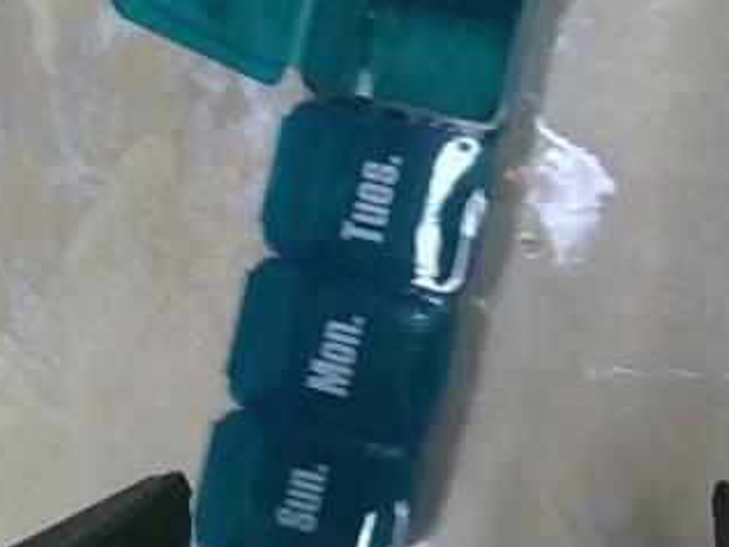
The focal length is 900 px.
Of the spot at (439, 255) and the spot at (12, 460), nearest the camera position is the spot at (439, 255).
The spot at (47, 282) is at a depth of twenty-one centimetres.
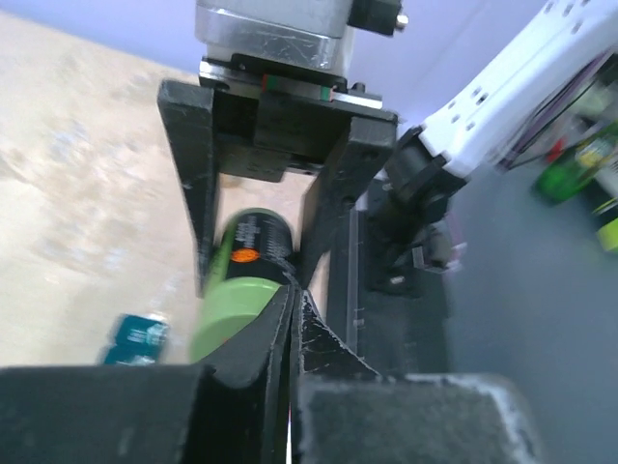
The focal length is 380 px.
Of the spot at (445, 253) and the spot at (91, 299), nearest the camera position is the spot at (91, 299).
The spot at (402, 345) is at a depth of forty-two centimetres.
